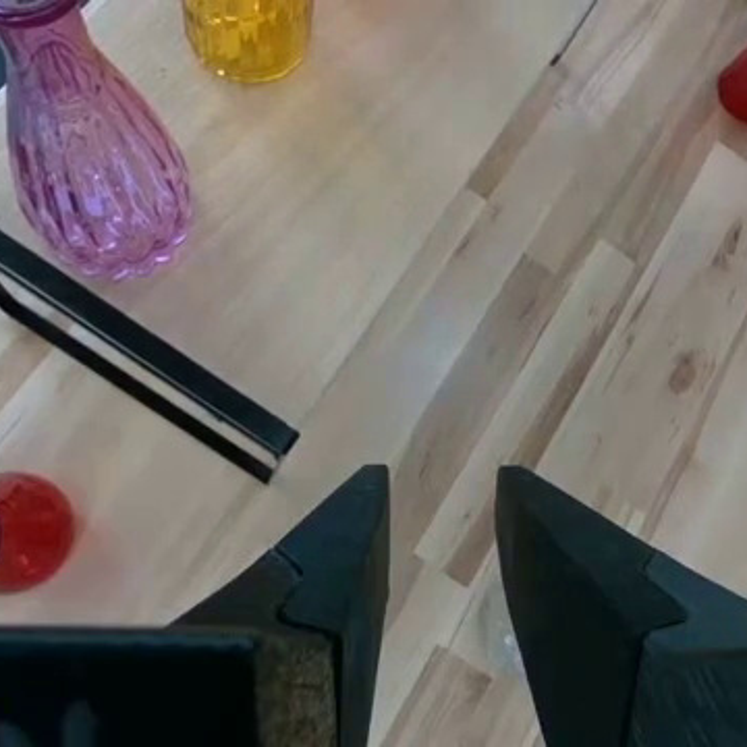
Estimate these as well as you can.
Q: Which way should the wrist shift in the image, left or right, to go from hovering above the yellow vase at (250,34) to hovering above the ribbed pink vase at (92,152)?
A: left
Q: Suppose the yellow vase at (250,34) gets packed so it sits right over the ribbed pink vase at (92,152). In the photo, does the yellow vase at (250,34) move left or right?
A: left
